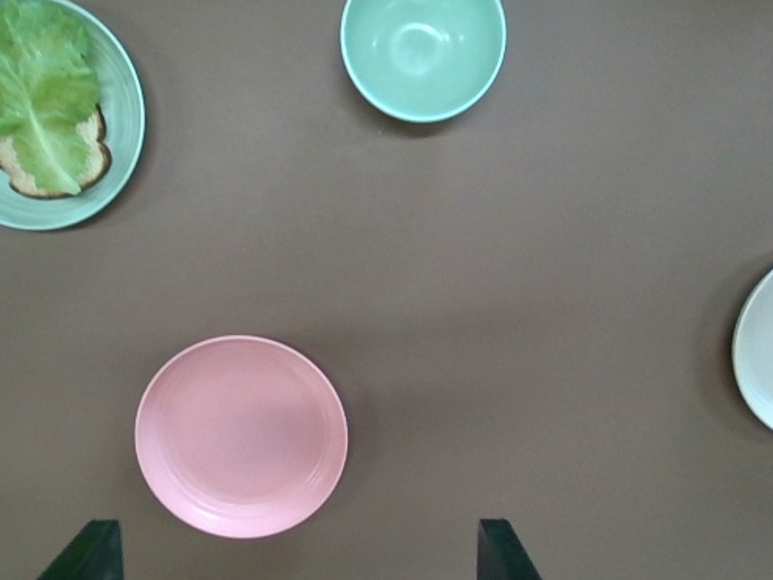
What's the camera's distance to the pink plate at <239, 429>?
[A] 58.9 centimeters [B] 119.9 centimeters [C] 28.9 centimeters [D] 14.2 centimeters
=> [A] 58.9 centimeters
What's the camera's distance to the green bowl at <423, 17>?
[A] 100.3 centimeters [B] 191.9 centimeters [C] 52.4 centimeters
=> [C] 52.4 centimeters
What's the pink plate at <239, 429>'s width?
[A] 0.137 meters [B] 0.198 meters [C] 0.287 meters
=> [B] 0.198 meters
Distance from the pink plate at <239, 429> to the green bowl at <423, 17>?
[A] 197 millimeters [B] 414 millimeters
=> [B] 414 millimeters
